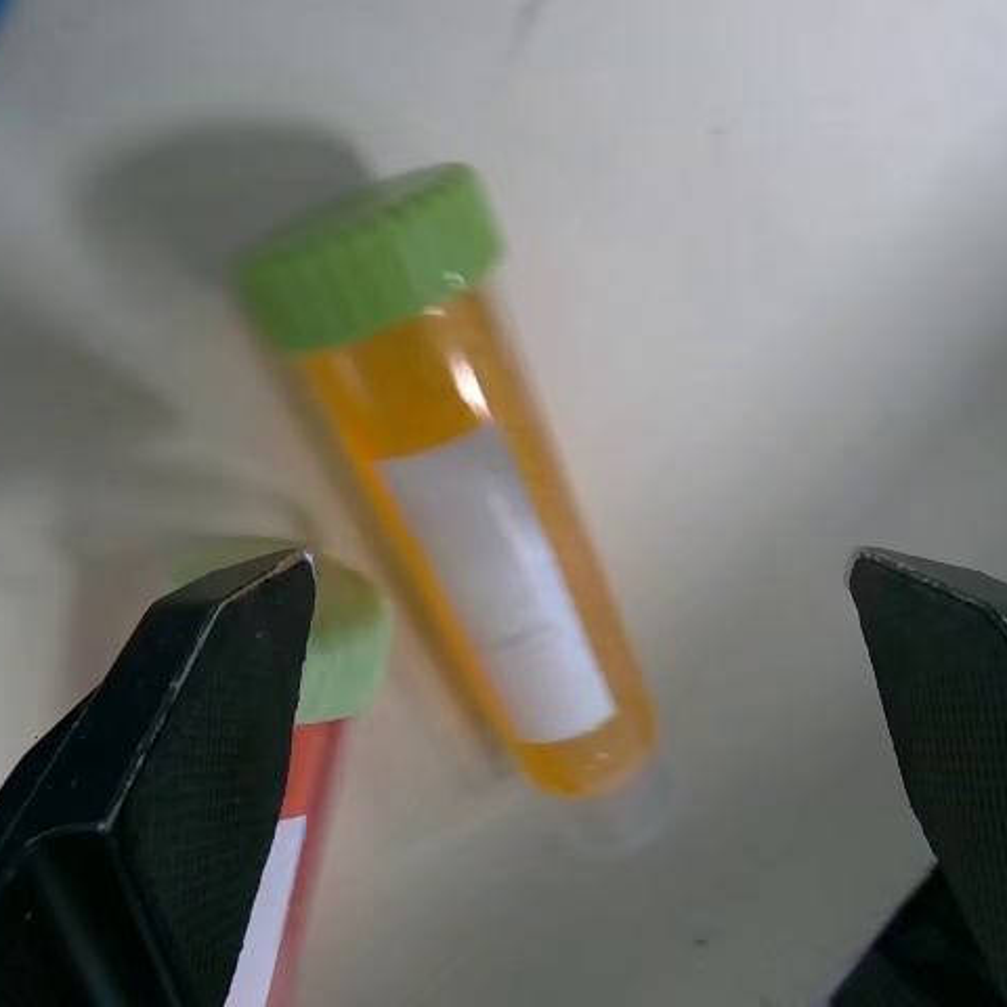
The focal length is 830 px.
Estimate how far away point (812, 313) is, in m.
0.17
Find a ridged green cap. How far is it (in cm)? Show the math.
Location: (389, 252)
Edge pixels: (253, 313), (490, 206)
Span in pixels = sqrt((490 - 253)**2 + (313 - 206)**2) = 260 px
Physical span ~ 3.4 cm
Depth = focal length * physical span / span in pixels = 830 * 3.4 / 260 = 10.9 cm
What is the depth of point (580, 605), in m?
0.13
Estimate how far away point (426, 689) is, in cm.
15.3
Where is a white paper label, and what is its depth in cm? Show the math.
Location: (462, 502)
Edge pixels: (456, 611), (556, 561)
Span in pixels = sqrt((556 - 456)**2 + (611 - 561)**2) = 112 px
Physical span ~ 1.7 cm
Depth = focal length * physical span / span in pixels = 830 * 1.7 / 112 = 12.6 cm
